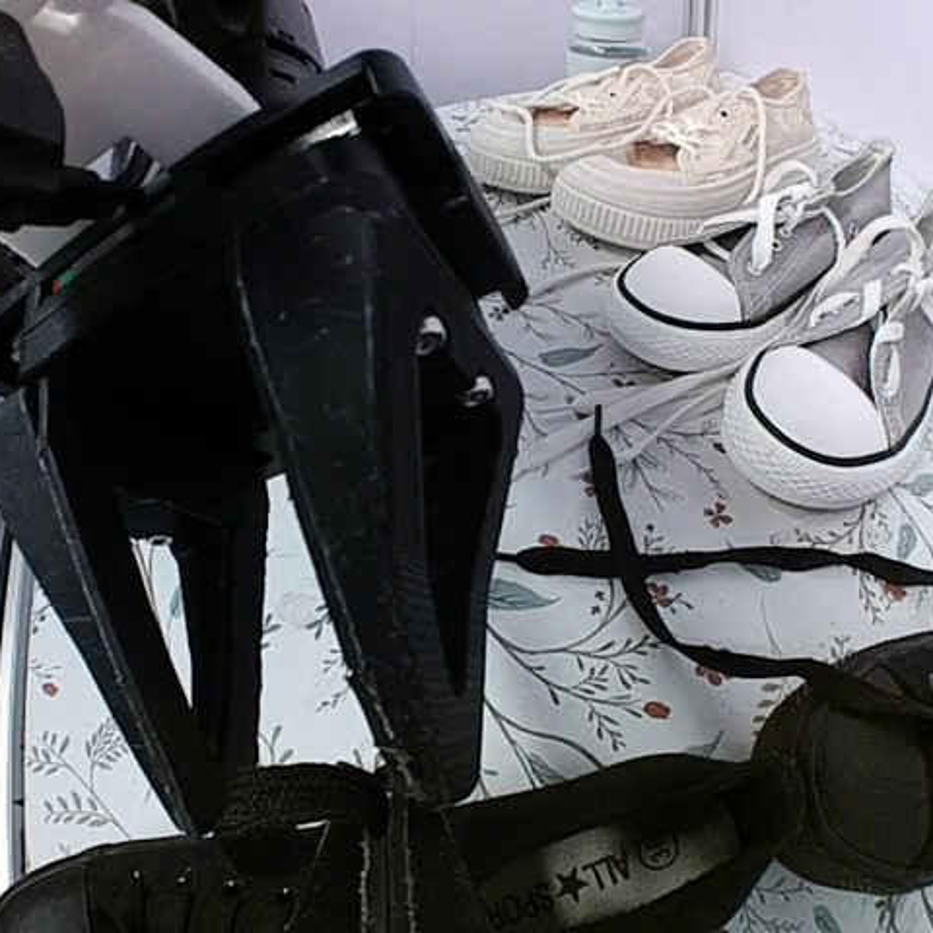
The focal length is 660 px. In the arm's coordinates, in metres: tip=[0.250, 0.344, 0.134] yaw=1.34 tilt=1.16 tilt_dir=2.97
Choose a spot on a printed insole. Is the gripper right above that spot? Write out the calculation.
Printed insole: pixel (607, 869)
Spot straight below the gripper: (446, 874)
Offset right in the image: about 0.050 m
Offset up in the image: about -0.006 m
Image right, in the arm's axes = (cos(yaw), sin(yaw)) = (cos(1.34), sin(1.34)) = (0.229, 0.973)
Image up, in the arm's axes = (-sin(yaw), cos(yaw)) = (-0.973, 0.229)
Move = offset right * image right + offset up * image up = 0.050 * (0.229, 0.973) + (-0.006) * (-0.973, 0.229) = (0.017, 0.047) m
New position = tip + move = (0.250, 0.344) + (0.017, 0.047) = (0.267, 0.391) m
Length of the move = sqrt(0.017^2 + 0.047^2) = 0.050 m
Lined up (within 0.02 m)? 0.050 >= 0.02, so no
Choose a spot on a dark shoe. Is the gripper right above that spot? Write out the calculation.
Dark shoe: pixel (902, 792)
Spot straight below the gripper: (446, 874)
Offset right in the image: about 0.138 m
Offset up in the image: about -0.008 m, ignoring height (the point only appears above the landing spot because of the viewpoint)
Image right, in the arm's axes = (cos(yaw), sin(yaw)) = (cos(1.34), sin(1.34)) = (0.229, 0.973)
Image up, in the arm's axes = (-sin(yaw), cos(yaw)) = (-0.973, 0.229)
Move = offset right * image right + offset up * image up = 0.138 * (0.229, 0.973) + (-0.008) * (-0.973, 0.229) = (0.039, 0.132) m
New position = tip + move = (0.250, 0.344) + (0.039, 0.132) = (0.289, 0.476) m
Length of the move = sqrt(0.039^2 + 0.132^2) = 0.138 m
Lined up (within 0.02 m)? 0.138 >= 0.02, so no
